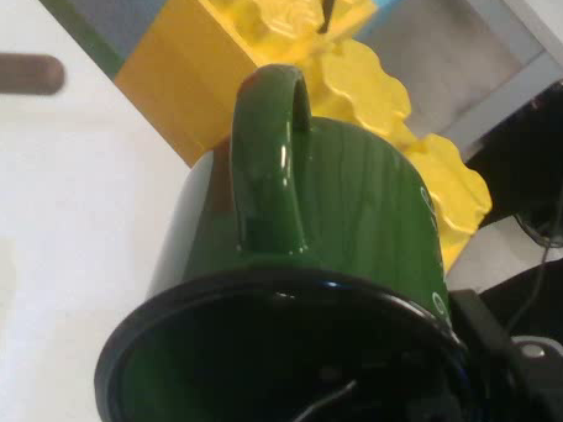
1. Estimate the camera's range to pixel (348, 47). Tell me briefly.
Maybe 0.899 meters.
2. What depth would a depth sensor at the camera report for pixel (409, 79)? Answer in a sentence.
I'd say 2.000 meters.
3. Based on this photo, what's the distance between pixel (541, 146) and pixel (298, 6)? Tell me briefly.
0.821 meters or so.
